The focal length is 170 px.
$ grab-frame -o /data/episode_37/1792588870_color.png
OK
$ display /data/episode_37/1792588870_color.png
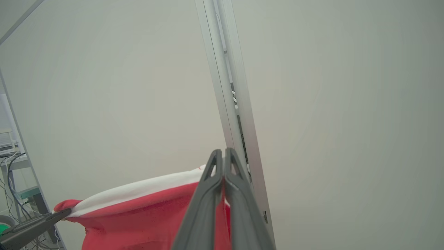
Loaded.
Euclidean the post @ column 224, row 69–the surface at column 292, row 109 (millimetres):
160
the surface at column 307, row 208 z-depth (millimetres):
360
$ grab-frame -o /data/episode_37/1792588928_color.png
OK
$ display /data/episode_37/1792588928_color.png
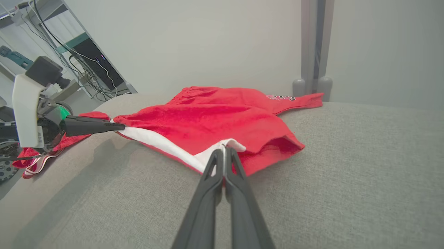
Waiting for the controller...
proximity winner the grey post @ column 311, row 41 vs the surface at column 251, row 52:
grey post @ column 311, row 41
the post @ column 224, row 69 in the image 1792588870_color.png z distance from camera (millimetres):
363
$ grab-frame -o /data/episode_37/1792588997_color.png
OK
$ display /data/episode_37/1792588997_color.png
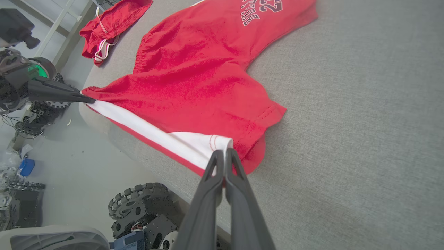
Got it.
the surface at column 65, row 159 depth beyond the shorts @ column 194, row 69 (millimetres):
1266
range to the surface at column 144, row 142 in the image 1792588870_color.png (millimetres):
462
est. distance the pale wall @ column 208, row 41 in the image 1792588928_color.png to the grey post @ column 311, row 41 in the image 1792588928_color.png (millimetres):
312
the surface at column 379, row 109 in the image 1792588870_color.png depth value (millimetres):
288
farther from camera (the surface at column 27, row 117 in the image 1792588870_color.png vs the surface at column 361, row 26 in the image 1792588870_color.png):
surface at column 27, row 117 in the image 1792588870_color.png
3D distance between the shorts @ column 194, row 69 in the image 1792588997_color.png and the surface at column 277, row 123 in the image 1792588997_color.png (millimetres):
134
